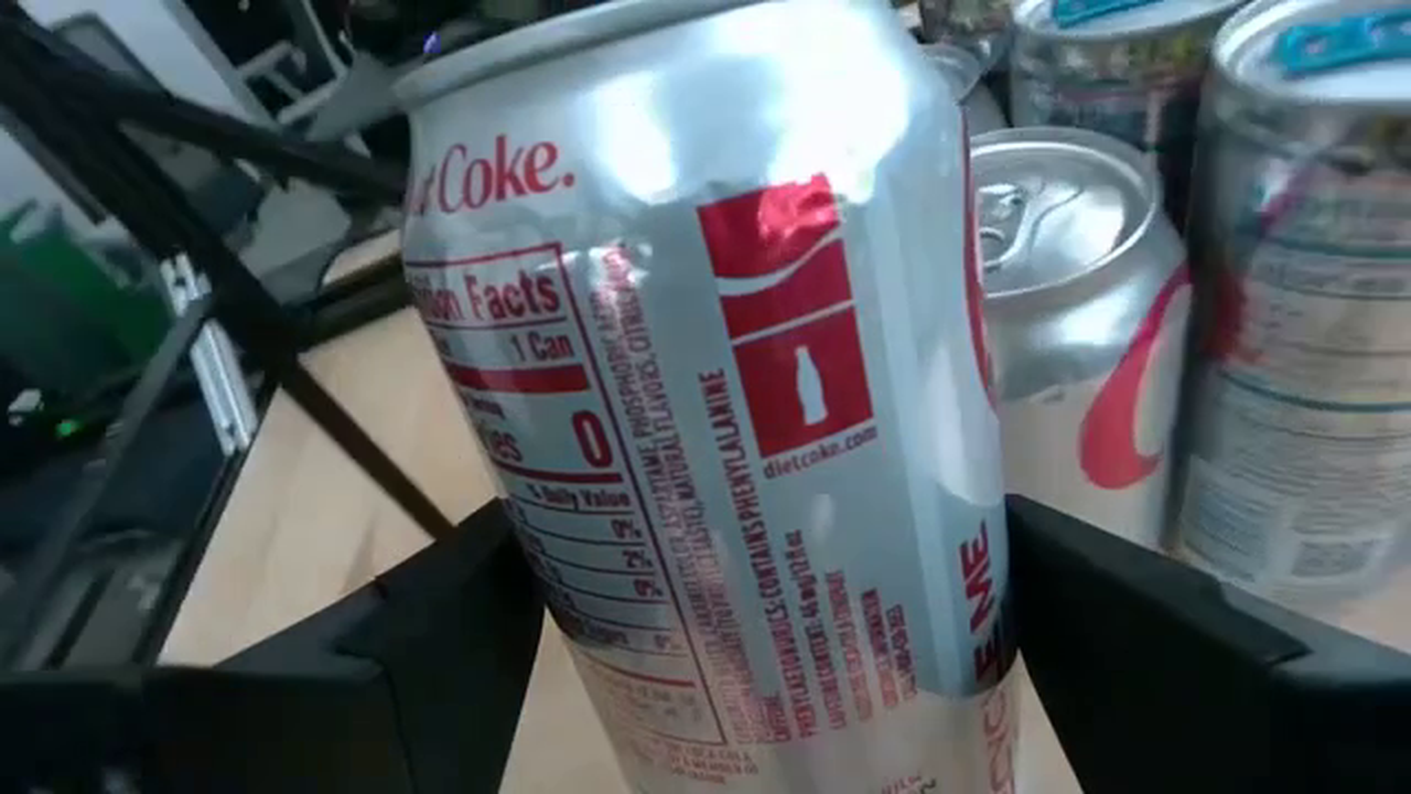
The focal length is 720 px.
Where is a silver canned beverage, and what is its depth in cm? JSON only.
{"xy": [693, 276], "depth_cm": 5.9}
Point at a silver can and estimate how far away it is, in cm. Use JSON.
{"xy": [1295, 506], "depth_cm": 15.2}
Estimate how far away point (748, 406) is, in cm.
6.3
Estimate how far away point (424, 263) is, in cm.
6.6
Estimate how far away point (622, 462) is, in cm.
6.6
